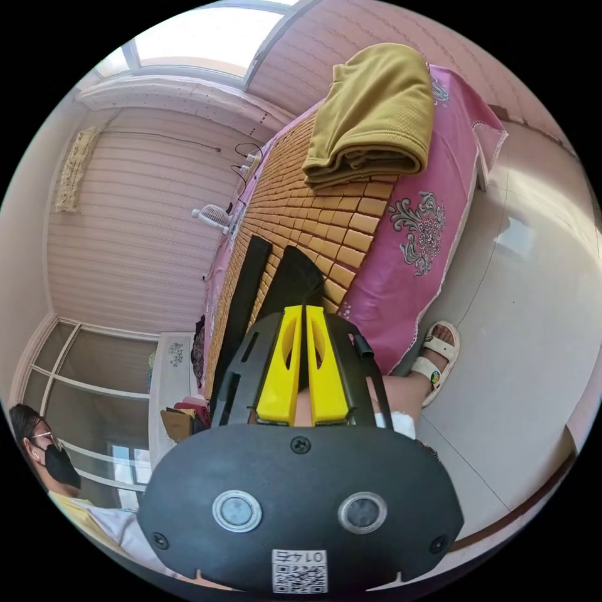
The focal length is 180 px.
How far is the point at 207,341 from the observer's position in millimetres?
1250

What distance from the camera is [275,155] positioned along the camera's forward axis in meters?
0.597

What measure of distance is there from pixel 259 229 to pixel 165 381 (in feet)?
6.171

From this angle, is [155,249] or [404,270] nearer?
[404,270]

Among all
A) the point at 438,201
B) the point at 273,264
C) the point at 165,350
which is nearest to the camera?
the point at 438,201

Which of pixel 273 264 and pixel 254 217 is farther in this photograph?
pixel 254 217

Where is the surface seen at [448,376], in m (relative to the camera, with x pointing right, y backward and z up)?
(0.492, -0.439, -0.238)

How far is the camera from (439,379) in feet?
1.415

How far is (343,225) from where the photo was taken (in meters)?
0.223

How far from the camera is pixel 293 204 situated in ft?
1.175

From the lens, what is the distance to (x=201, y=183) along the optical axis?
141.1 cm

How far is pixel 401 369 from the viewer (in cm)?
57.8

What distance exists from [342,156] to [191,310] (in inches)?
95.86

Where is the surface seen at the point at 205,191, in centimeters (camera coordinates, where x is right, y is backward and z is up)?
(-102.6, -148.0, 121.9)

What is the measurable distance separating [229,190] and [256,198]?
132.1 centimetres

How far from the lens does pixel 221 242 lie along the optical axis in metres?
1.344

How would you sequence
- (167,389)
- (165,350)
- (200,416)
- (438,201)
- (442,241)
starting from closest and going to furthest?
(438,201) → (442,241) → (200,416) → (167,389) → (165,350)

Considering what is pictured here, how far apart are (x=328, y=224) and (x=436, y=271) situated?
227mm

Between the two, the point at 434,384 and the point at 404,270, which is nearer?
the point at 404,270

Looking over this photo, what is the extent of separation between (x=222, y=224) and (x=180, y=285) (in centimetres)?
119.0

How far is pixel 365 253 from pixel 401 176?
11.1 cm

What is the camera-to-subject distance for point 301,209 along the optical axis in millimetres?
322

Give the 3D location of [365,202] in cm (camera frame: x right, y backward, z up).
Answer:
(8.1, -19.5, 13.2)
